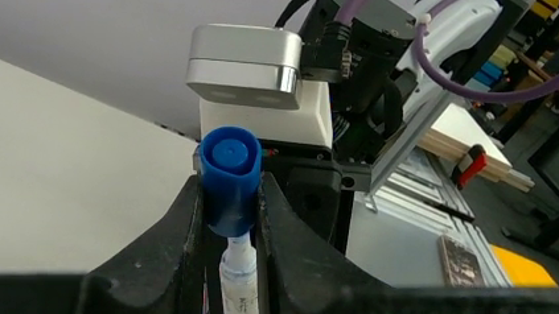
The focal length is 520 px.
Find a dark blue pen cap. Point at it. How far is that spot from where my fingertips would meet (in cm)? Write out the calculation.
Where the fingertips would meet: pixel (228, 185), depth ≈ 14.9 cm
Dark blue pen cap: pixel (231, 152), depth ≈ 12.6 cm
Forward = object depth - fingertip depth = 12.6 - 14.9 = -2.3 cm
Right of the fingertips ≈ 0.1 cm
Down from the fingertips ≈ -1.1 cm
Total distance = sqrt(forward^2 + right^2 + down^2) = sqrt((-2.3)^2 + 0.1^2 + (-1.1)^2) = 2.6 cm
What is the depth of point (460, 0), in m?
0.463
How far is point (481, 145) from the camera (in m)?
1.141
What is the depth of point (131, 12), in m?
0.756
